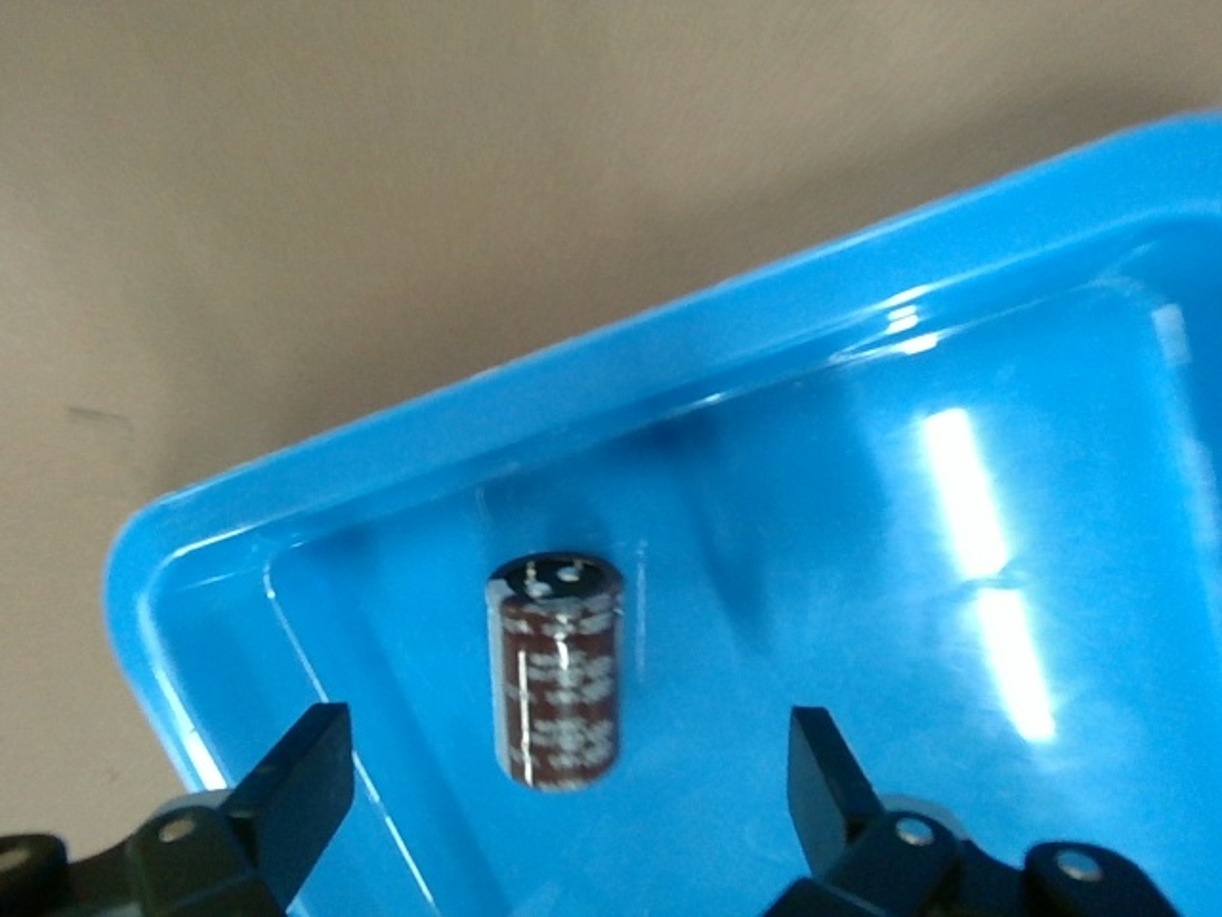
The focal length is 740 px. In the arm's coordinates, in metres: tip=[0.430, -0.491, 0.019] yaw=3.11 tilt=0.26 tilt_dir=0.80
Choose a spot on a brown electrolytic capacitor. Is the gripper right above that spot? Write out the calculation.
Brown electrolytic capacitor: at (558, 669)
Where the gripper would land: (570, 746)
Error right in the image ≈ -0.002 m
Error up in the image ≈ 0.020 m
Image right, in the arm's axes = (cos(yaw), sin(yaw)) = (cos(3.11), sin(3.11)) = (-1.000, 0.032)
Image up, in the arm's axes = (-sin(yaw), cos(yaw)) = (-0.032, -1.000)
Move = error right * image right + error up * image up = -0.002 * (-1.000, 0.032) + 0.020 * (-0.032, -1.000) = (0.001, -0.020) m
Goal = tip + move = (0.430, -0.491) + (0.001, -0.020) = (0.431, -0.511) m
Distance to move = sqrt(0.001^2 + (-0.020)^2) = 0.02002 m
Lined up (within 0.02 m)? 0.02002 >= 0.02, so no
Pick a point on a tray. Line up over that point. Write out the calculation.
Tray: at (575, 365)
Where the gripper would land: (570, 746)
Error right in the image ≈ 0.005 m
Error up in the image ≈ 0.086 m
Image right, in the arm's axes = (cos(yaw), sin(yaw)) = (cos(3.11), sin(3.11)) = (-1.000, 0.032)
Image up, in the arm's axes = (-sin(yaw), cos(yaw)) = (-0.032, -1.000)
Move = error right * image right + error up * image up = 0.005 * (-1.000, 0.032) + 0.086 * (-0.032, -1.000) = (-0.008, -0.086) m
Goal = tip + move = (0.430, -0.491) + (-0.008, -0.086) = (0.422, -0.577) m
Distance to move = sqrt((-0.008)^2 + (-0.086)^2) = 0.086 m
Lined up already (within 0.02 m)? 0.086 >= 0.02, so no
